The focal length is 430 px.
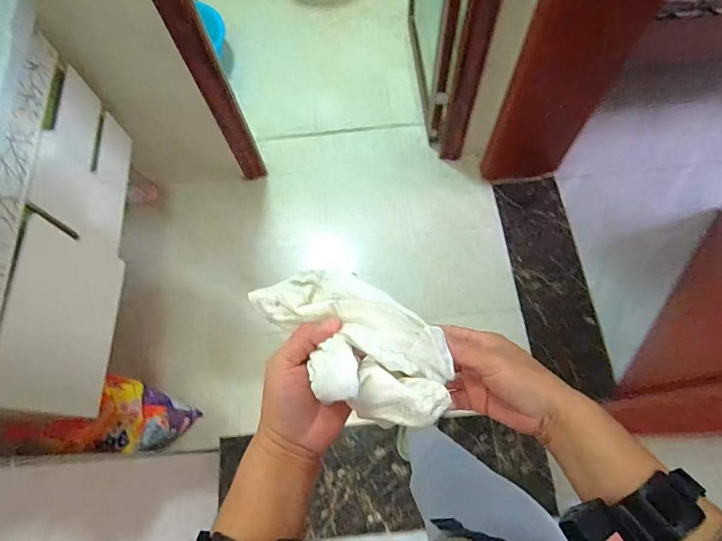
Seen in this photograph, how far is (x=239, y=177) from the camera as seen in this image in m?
1.639

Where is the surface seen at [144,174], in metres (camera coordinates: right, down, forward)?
(-0.774, -0.344, 1.553)

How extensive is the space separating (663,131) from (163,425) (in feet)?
6.761

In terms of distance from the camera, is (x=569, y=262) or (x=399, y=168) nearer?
(x=569, y=262)

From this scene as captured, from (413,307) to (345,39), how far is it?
1390 millimetres

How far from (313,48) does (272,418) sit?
6.943 ft

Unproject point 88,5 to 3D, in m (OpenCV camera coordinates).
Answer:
(-0.767, -0.746, 1.219)

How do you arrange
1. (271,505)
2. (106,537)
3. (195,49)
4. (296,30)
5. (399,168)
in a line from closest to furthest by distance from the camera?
(271,505) < (106,537) < (195,49) < (399,168) < (296,30)

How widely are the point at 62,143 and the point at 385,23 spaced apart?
5.247 ft

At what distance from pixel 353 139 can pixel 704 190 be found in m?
1.313

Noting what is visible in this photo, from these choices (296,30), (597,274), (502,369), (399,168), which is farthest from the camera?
(296,30)

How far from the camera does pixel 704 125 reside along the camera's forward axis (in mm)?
1675

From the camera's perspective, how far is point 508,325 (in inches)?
55.70

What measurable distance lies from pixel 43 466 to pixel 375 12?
85.72 inches

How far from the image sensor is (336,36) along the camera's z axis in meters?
2.070

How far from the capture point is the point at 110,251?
1.096 meters

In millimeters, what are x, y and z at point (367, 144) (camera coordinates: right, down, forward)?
(26, -477, 1630)

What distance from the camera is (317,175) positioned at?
63.49 inches

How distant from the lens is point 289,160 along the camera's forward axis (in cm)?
162.2

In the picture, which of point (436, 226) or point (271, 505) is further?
point (436, 226)

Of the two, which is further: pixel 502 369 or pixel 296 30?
pixel 296 30

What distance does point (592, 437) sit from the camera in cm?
33.4

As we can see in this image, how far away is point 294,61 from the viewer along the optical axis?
2.076 metres
